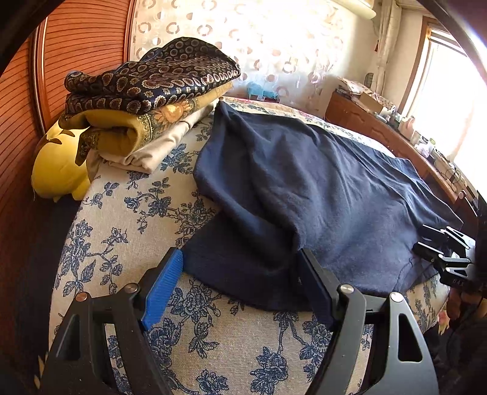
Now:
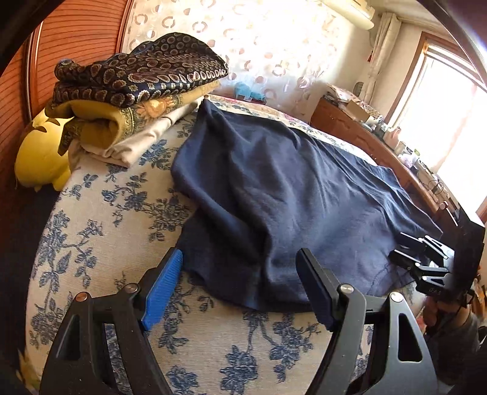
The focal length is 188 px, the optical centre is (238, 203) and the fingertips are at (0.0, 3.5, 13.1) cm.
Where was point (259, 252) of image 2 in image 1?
[286, 252]
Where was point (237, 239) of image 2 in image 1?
[261, 239]
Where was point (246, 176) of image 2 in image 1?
[270, 175]
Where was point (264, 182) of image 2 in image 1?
[288, 180]
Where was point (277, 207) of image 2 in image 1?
[303, 206]
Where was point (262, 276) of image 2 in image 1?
[288, 276]
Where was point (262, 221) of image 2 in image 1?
[289, 220]
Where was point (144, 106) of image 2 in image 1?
[161, 112]
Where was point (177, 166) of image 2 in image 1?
[199, 169]
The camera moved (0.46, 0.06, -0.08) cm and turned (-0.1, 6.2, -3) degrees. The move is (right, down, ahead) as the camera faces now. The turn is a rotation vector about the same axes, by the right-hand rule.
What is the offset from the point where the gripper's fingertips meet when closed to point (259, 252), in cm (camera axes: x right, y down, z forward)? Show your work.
Match in image 1: (286, 252)
Lens distortion: small
Without the rotation = (286, 252) rotated by (0.1, -6.2, 3) degrees = (262, 253)
Shift in x = 262 - 259 = 3 px, too small to triangulate
Estimated depth ≈ 13.1 cm
Right of the camera = (x - centre x) * depth / focal length = (259 - 238) * 13.1 / 188 = 1.5 cm
Down from the camera = (y - centre y) * depth / focal length = (252 - 203) * 13.1 / 188 = 3.4 cm
Offset = (right, down, depth) - fingertips = (1.5, 3.4, 13.1) - (0.0, 3.5, 13.1) = (1.5, -0.1, 0.0) cm
Between the fingers? yes
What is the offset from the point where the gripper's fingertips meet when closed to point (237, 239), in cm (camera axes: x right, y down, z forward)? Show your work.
Match in image 1: (261, 239)
Lens distortion: small
Without the rotation = (261, 239) rotated by (0.1, -6.2, 3) degrees = (239, 239)
Shift in x = 239 - 237 = 2 px, too small to triangulate
Estimated depth ≈ 13.3 cm
Right of the camera = (x - centre x) * depth / focal length = (237 - 238) * 13.3 / 188 = -0.1 cm
Down from the camera = (y - centre y) * depth / focal length = (239 - 203) * 13.3 / 188 = 2.5 cm
Offset = (right, down, depth) - fingertips = (-0.1, 2.5, 13.3) - (0.0, 3.5, 13.1) = (-0.1, -1.0, 0.2) cm
Between the fingers? yes
